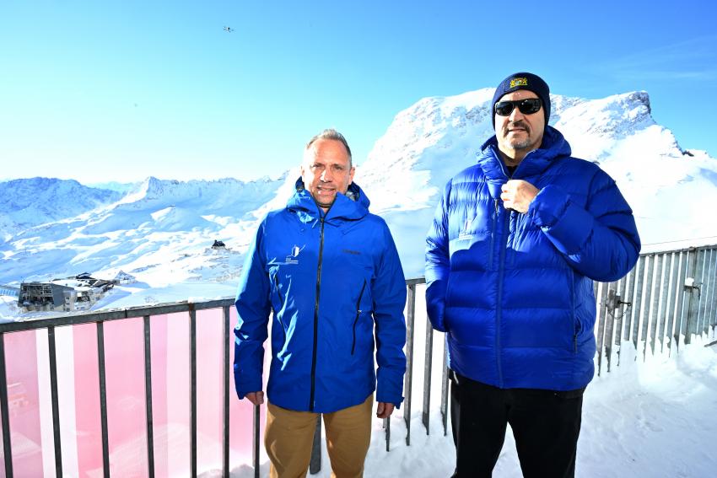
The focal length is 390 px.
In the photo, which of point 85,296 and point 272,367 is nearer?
point 272,367

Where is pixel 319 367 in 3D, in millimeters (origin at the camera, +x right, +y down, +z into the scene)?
(-169, 553, 1703)

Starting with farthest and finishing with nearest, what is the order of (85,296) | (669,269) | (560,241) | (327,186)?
1. (85,296)
2. (669,269)
3. (327,186)
4. (560,241)

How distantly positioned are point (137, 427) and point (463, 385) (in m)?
1.78

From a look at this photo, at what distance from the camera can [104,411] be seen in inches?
79.0

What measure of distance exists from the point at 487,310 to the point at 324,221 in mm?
803

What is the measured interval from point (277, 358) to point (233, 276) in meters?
66.0

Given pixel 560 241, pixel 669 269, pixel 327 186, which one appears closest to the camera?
pixel 560 241

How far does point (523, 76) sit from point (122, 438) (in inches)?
107

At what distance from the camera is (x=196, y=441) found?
2334 millimetres

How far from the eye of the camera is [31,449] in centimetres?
190

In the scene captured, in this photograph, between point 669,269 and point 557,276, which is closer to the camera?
point 557,276

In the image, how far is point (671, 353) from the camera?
4.38 metres

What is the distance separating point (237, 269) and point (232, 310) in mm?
73766

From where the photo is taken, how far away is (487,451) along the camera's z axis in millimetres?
1799

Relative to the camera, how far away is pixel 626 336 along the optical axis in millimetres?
4297

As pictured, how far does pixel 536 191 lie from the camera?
5.16ft

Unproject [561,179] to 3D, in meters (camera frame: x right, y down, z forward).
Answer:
(0.84, -0.24, 1.63)

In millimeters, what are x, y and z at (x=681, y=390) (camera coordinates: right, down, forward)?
(3015, 1419, 3689)

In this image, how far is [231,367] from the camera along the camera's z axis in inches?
97.8

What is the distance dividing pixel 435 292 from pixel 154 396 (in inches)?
65.2

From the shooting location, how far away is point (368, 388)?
5.99ft
